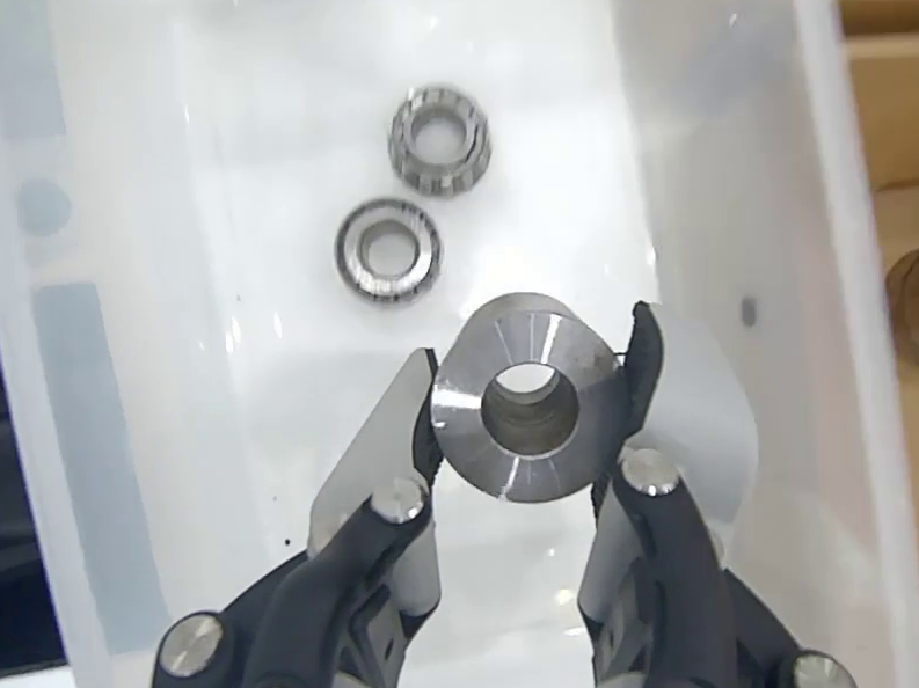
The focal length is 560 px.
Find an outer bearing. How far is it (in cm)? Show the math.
Pixel: (386, 216)
Edge pixels: (335, 250), (440, 250)
Span in pixels = 440 - 335 = 105 px
Physical span: about 3.7 cm
Distance = focal length * physical span / span in pixels = 560 * 3.7 / 105 = 19.7 cm
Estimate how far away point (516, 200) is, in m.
0.215
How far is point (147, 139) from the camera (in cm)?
20.6
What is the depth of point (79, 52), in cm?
20.3
